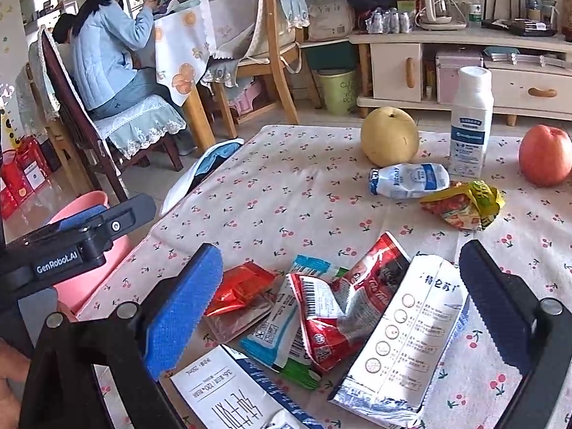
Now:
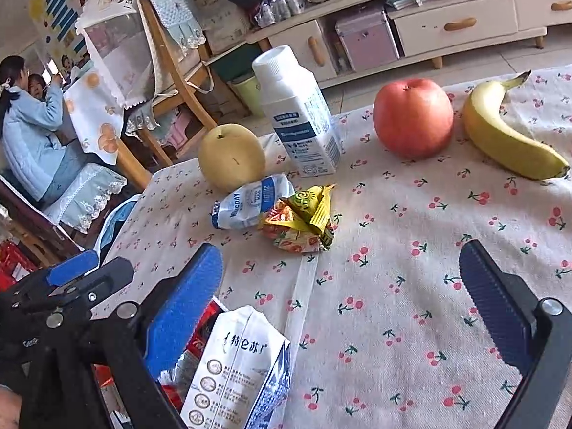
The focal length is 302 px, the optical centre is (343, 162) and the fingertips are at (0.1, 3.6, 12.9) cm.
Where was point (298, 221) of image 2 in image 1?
[475, 201]
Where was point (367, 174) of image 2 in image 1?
[505, 186]
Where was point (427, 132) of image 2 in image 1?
[559, 169]
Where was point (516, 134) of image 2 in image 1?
out of view
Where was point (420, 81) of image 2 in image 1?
[562, 131]
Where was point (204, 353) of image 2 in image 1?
[399, 288]
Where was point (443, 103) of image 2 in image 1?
out of view
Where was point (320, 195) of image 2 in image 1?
[494, 189]
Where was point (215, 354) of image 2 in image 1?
[410, 289]
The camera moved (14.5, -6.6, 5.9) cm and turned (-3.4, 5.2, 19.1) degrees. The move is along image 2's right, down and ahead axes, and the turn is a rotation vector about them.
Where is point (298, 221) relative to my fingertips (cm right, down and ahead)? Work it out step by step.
Match in image 1: (475, 201)
Lens distortion: too large to triangulate
Depth ≈ 23.6 cm
Right of the camera = (x − centre x) × depth / focal length = (298 − 343) × 23.6 / 302 = -3.5 cm
Down from the camera = (y − centre y) × depth / focal length = (221 − 162) × 23.6 / 302 = 4.6 cm
Offset = (right, down, depth) − fingertips = (-3.5, 4.6, 23.6) − (0.1, 3.6, 12.9) = (-3.6, 1.0, 10.7) cm
Would closing now pinch that exact spot? no
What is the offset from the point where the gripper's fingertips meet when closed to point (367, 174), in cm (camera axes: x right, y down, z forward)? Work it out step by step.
Match in image 1: (505, 186)
Lens distortion: too large to triangulate
Depth ≈ 29.6 cm
Right of the camera = (x − centre x) × depth / focal length = (367 − 343) × 29.6 / 302 = 2.4 cm
Down from the camera = (y − centre y) × depth / focal length = (174 − 162) × 29.6 / 302 = 1.2 cm
Offset = (right, down, depth) − fingertips = (2.4, 1.2, 29.6) − (0.1, 3.6, 12.9) = (2.3, -2.4, 16.7) cm
Would closing now pinch that exact spot? no
